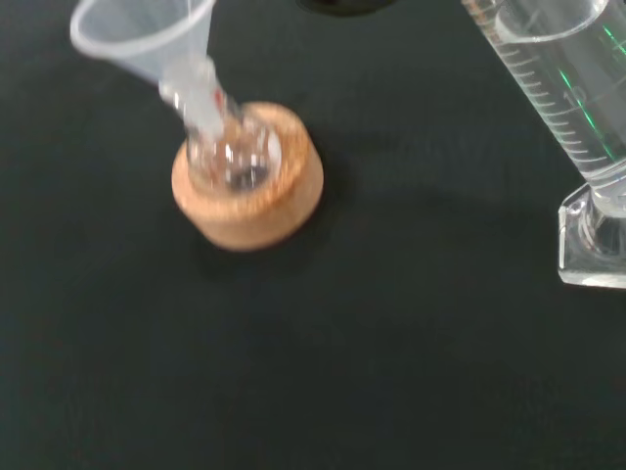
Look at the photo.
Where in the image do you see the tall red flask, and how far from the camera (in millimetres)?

I can't tell, because I don't see any tall red flask.

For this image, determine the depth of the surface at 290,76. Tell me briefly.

388 mm from the camera.

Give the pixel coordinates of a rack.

I can't answer that: there isn't a rack in the photo.

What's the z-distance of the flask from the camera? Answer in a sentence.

It's about 298 mm away.

